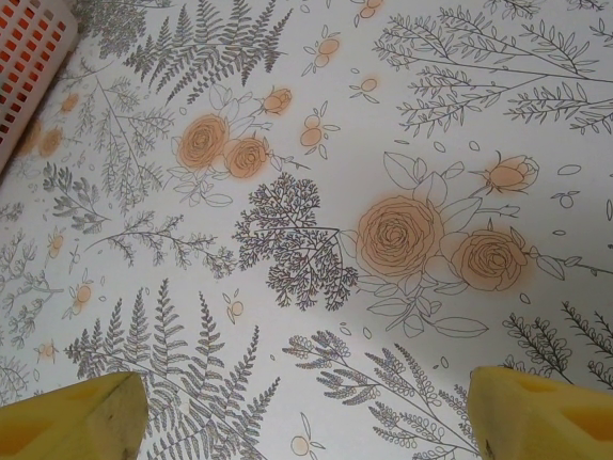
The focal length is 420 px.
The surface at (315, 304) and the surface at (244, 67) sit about 16.9 cm from each other.
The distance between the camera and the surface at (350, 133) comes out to 22.3 cm.
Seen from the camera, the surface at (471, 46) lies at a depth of 20.8 cm.
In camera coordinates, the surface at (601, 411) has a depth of 7.1 cm.
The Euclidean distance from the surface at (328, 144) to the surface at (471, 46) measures 8.6 cm.
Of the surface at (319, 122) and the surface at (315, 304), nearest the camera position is the surface at (315, 304).
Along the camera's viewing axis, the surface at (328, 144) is 22.7 cm out.
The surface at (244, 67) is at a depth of 27.6 cm.
